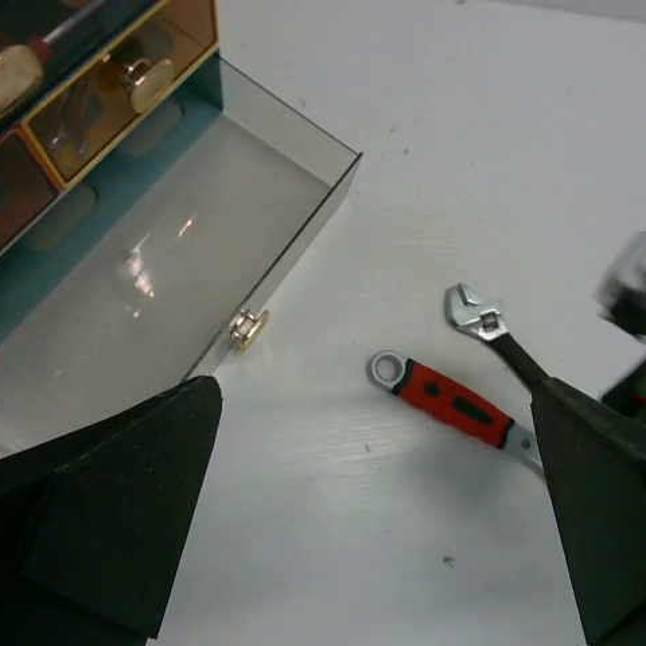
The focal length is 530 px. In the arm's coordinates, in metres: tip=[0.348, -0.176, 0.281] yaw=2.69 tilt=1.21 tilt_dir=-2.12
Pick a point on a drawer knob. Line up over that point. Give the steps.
Drawer knob: pixel (246, 326)
Spot straight below the gripper: (299, 461)
Error right in the picture ≈ -0.048 m
Error up in the picture ≈ 0.102 m
Picture right, in the arm's axes = (cos(yaw), sin(yaw)) = (cos(2.69), sin(2.69)) = (-0.900, 0.436)
Picture up, in the arm's axes = (-sin(yaw), cos(yaw)) = (-0.436, -0.900)
Move = error right × picture right + error up × picture up = -0.048 × (-0.900, 0.436) + 0.102 × (-0.436, -0.900) = (-0.001, -0.113) m
Goal = tip + move = (0.348, -0.176) + (-0.001, -0.113) = (0.347, -0.289) m
Length of the move = √((-0.001)² + (-0.113)²) = 0.113 m
Lined up to begin with (within 0.02 m)? 0.113 ≥ 0.02, so no
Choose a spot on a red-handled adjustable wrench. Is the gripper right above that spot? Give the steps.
Red-handled adjustable wrench: pixel (428, 390)
Spot straight below the gripper: (299, 461)
Error right in the picture ≈ 0.103 m
Error up in the picture ≈ 0.058 m
Picture right, in the arm's axes = (cos(yaw), sin(yaw)) = (cos(2.69), sin(2.69)) = (-0.900, 0.436)
Picture up, in the arm's axes = (-sin(yaw), cos(yaw)) = (-0.436, -0.900)
Move = error right × picture right + error up × picture up = 0.103 × (-0.900, 0.436) + 0.058 × (-0.436, -0.900) = (-0.118, -0.007) m
Goal = tip + move = (0.348, -0.176) + (-0.118, -0.007) = (0.230, -0.183) m
Length of the move = √((-0.118)² + (-0.007)²) = 0.118 m
Lined up (within 0.02 m)? 0.118 ≥ 0.02, so no
